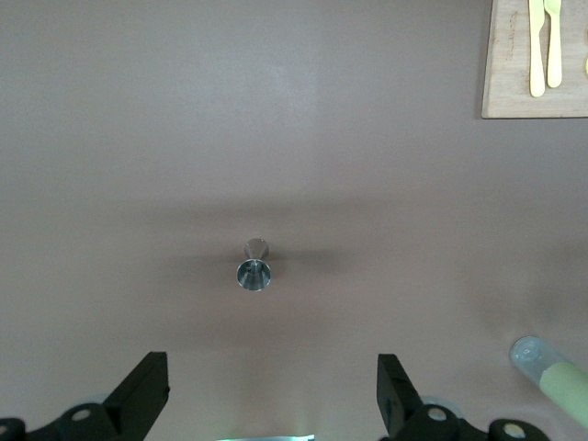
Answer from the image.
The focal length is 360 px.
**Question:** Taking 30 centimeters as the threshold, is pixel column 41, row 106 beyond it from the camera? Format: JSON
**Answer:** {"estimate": true}

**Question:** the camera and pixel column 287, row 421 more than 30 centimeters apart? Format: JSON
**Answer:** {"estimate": true}

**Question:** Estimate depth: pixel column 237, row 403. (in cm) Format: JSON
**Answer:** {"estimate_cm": 68}

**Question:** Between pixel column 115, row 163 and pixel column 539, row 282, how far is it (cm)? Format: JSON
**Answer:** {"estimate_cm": 77}

